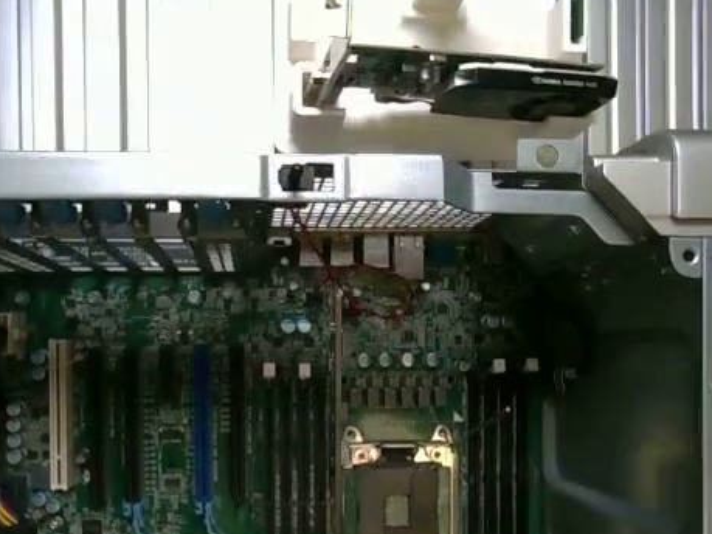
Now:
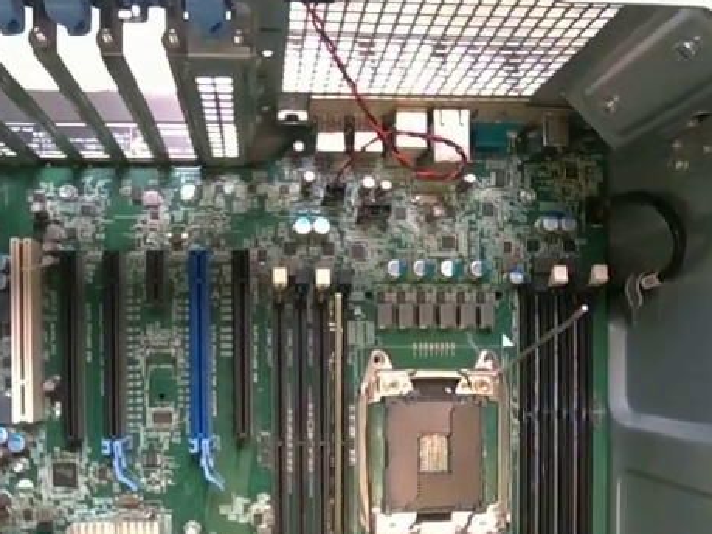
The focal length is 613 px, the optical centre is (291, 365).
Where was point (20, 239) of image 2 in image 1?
[57, 340]
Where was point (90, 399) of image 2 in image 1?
[114, 468]
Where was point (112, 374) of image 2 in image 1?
[131, 448]
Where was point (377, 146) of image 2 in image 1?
[349, 262]
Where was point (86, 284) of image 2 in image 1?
[109, 374]
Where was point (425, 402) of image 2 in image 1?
[390, 469]
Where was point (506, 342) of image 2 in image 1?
[457, 418]
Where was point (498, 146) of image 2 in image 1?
[449, 258]
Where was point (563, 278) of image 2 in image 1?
[502, 369]
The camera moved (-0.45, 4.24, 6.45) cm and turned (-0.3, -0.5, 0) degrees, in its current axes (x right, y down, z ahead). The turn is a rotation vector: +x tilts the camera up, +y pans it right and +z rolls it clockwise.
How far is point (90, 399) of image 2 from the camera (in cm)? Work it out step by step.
In image 1: (114, 468)
Lens distortion: small
Without the rotation = (114, 468) rotated by (0.3, 0.5, 0) degrees = (120, 464)
Shift in y = 464 - 399 = 65 px
Pixels from centre = 464 - 365 = 99 px
Depth = (focal length * move down - pixels from centre * move ahead) / shift = (613 * 4.24 - 99 * 6.45) / 65 = (2599.12 - 638.55) / 65 = 1960.57 / 65 = 30.2 cm
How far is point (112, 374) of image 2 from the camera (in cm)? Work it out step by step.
In image 1: (131, 448)
Lens distortion: small
Without the rotation = (131, 448) rotated by (0.3, 0.5, 0) degrees = (137, 445)
Shift in y = 445 - 374 = 71 px
Pixels from centre = 445 - 365 = 80 px
Depth = (focal length * move down - pixels from centre * move ahead) / shift = (613 * 4.24 - 80 * 6.45) / 71 = (2599.12 - 516) / 71 = 2083.12 / 71 = 29.3 cm
